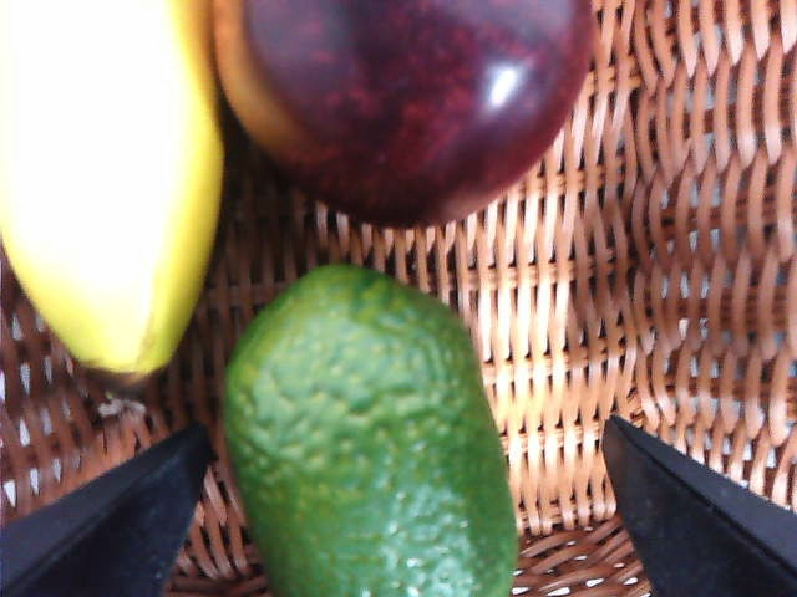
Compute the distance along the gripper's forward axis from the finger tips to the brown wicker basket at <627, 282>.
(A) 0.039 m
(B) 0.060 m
A
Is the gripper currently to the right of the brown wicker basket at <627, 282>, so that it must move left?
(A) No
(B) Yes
A
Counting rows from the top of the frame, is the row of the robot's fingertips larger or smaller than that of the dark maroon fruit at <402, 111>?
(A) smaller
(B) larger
B
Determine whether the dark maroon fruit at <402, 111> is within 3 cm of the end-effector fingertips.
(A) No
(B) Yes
A
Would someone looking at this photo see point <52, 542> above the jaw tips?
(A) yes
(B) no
B
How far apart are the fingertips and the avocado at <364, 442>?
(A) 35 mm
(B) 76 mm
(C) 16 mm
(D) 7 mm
A
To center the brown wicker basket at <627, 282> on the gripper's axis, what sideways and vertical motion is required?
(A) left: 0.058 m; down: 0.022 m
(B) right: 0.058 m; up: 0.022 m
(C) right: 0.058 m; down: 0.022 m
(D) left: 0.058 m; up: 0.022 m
B
